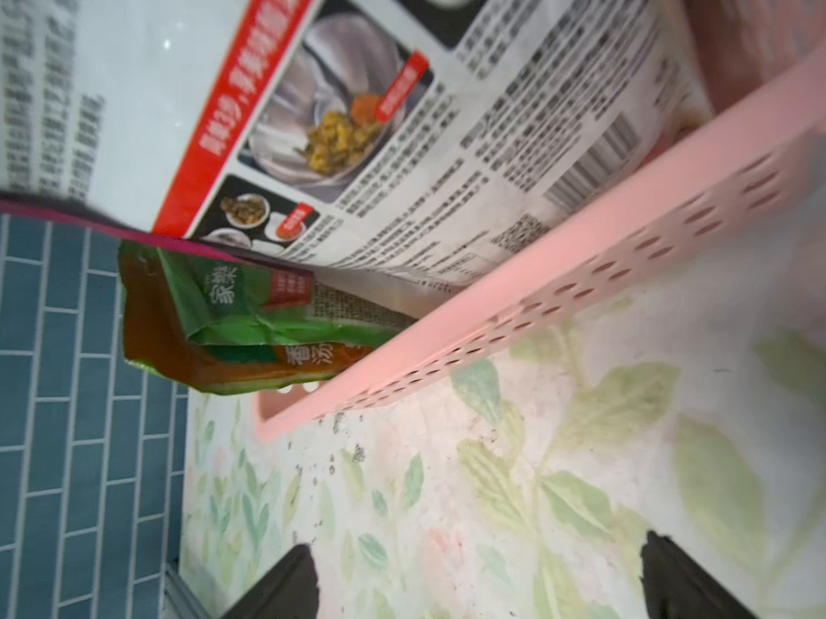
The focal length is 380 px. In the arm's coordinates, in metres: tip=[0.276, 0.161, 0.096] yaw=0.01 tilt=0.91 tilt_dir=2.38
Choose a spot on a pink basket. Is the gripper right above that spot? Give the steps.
Pink basket: at (782, 113)
Spot straight below the gripper: (614, 487)
Gap right in the image ≈ 0.066 m
Gap up in the image ≈ 0.081 m
Image right, in the arm's axes = (cos(yaw), sin(yaw)) = (cos(0.01), sin(0.01)) = (1.000, 0.010)
Image up, in the arm's axes = (-sin(yaw), cos(yaw)) = (-0.010, 1.000)
Move = gap right × image right + gap up × image up = 0.066 × (1.000, 0.010) + 0.081 × (-0.010, 1.000) = (0.065, 0.082) m
Target = tip + move = (0.276, 0.161) + (0.065, 0.082) = (0.341, 0.243) m
Distance to move = √(0.065² + 0.082²) = 0.105 m
Lined up (within 0.02 m)? 0.105 ≥ 0.02, so no
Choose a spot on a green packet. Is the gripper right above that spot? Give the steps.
Green packet: at (239, 303)
Spot straight below the gripper: (614, 487)
Gap right in the image ≈ -0.110 m
Gap up in the image ≈ 0.070 m
Image right, in the arm's axes = (cos(yaw), sin(yaw)) = (cos(0.01), sin(0.01)) = (1.000, 0.010)
Image up, in the arm's axes = (-sin(yaw), cos(yaw)) = (-0.010, 1.000)
Move = gap right × image right + gap up × image up = -0.110 × (1.000, 0.010) + 0.070 × (-0.010, 1.000) = (-0.111, 0.069) m
Target = tip + move = (0.276, 0.161) + (-0.111, 0.069) = (0.165, 0.230) m
Distance to move = √((-0.111)² + 0.069²) = 0.131 m
Lined up (within 0.02 m)? 0.131 ≥ 0.02, so no
